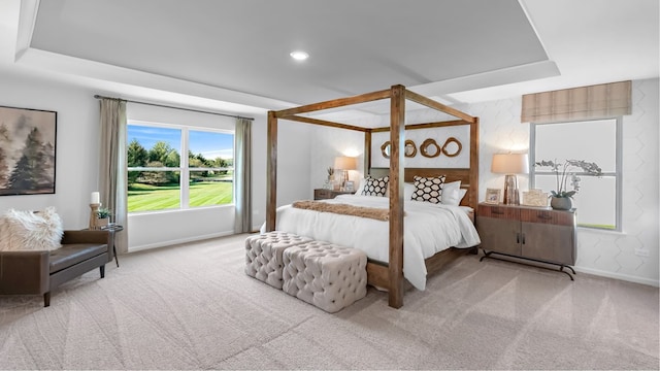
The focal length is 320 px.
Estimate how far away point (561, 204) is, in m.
3.953
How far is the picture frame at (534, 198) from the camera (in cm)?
427.0
